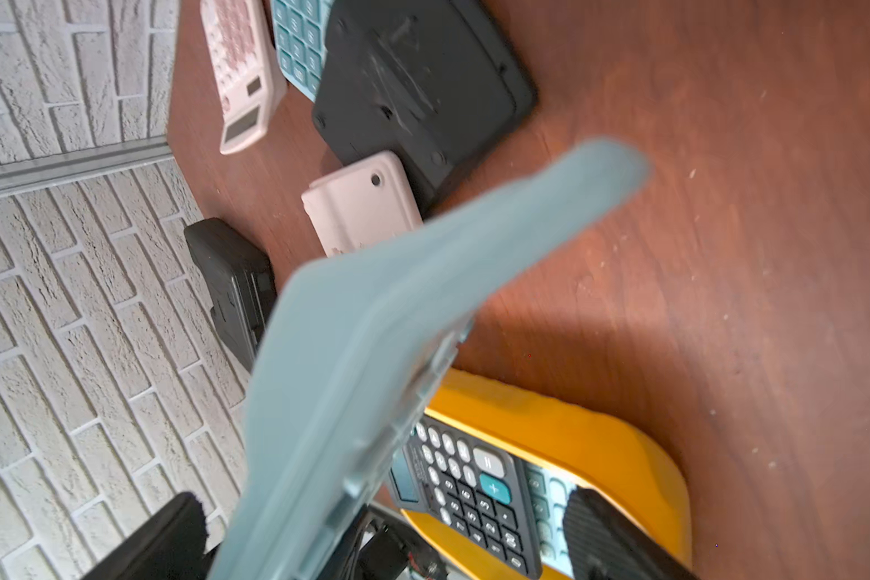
| the calculator at (301, 54) in-plane gripper correction (m; use signs: + is right and up) | [-0.071, +0.117] |
| the calculator at (301, 54) camera depth (m) | 0.293 |
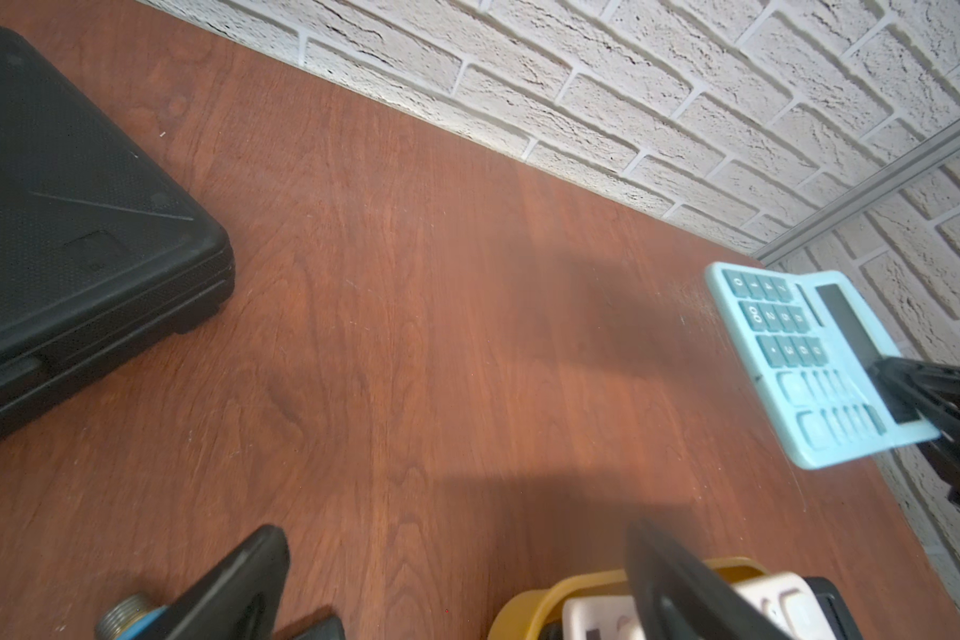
| the calculator at (810, 336) camera depth (m) | 0.215 |
